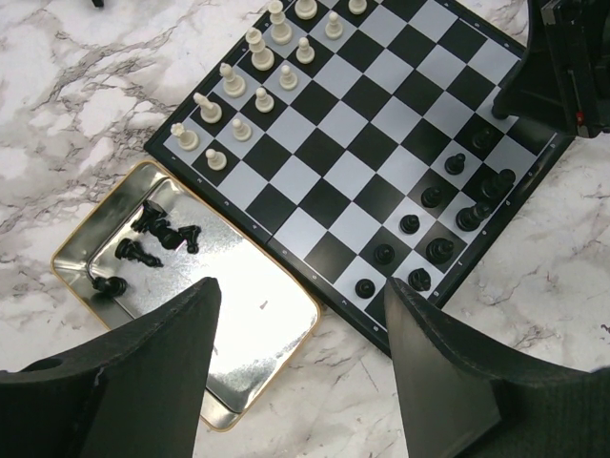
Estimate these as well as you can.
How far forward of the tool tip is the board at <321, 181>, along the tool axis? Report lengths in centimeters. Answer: 17.5cm from the fingertips.
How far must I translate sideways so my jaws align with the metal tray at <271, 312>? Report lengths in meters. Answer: Maybe 0.034m left.
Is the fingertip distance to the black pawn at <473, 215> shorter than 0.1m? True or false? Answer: False.
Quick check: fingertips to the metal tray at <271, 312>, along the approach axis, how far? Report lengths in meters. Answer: Approx. 0.091m.
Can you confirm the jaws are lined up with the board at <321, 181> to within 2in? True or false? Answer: False.
